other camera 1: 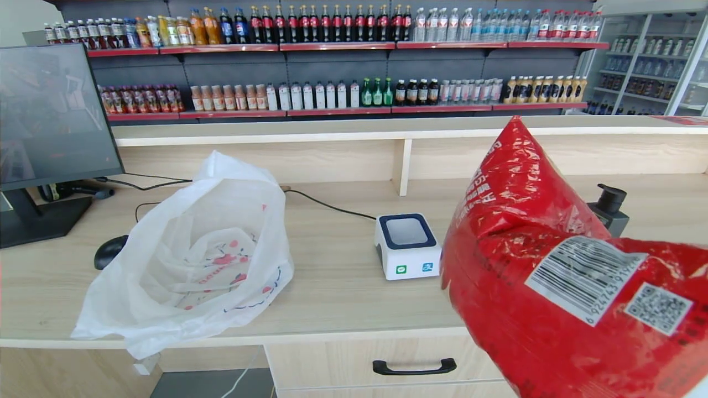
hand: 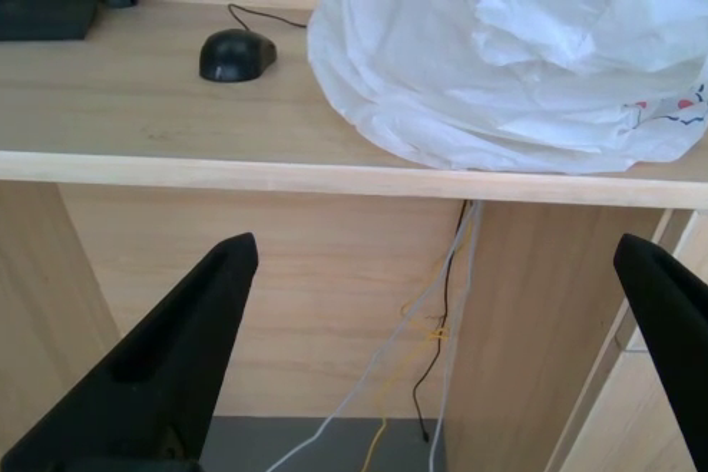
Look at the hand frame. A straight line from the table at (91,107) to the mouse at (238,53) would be 12.0 centimetres long.
